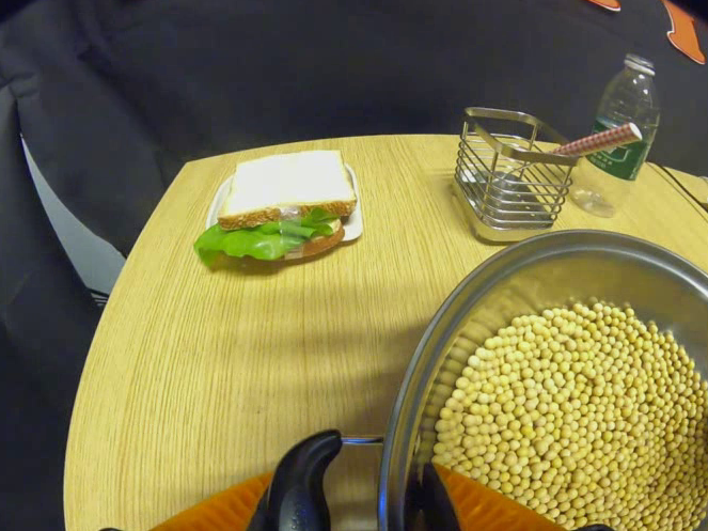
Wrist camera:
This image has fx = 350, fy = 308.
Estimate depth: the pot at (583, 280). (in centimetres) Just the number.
18
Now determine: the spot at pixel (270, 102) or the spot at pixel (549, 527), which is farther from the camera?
spot at pixel (270, 102)
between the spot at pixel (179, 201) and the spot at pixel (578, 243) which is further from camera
spot at pixel (179, 201)
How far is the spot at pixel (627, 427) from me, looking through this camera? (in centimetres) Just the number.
13
